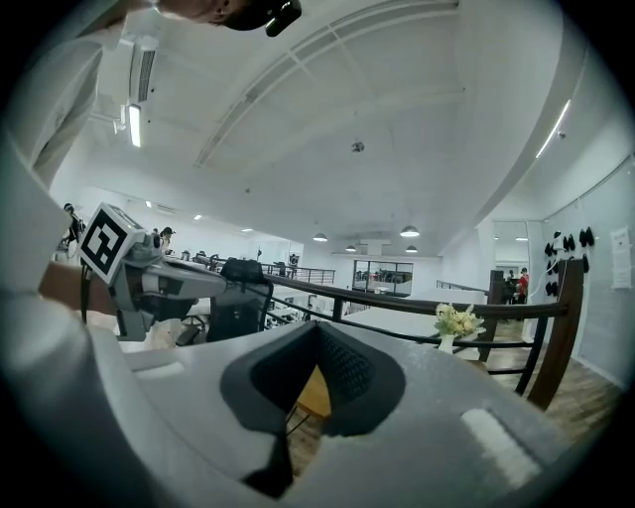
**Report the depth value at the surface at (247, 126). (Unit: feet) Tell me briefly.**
7.0 ft or so.

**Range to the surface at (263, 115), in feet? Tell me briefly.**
Maybe 6.4 ft.

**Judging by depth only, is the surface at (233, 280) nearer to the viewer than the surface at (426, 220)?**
yep

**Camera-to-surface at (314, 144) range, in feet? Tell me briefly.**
Close to 8.3 ft.

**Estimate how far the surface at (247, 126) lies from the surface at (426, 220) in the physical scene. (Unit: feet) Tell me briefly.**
~17.7 ft

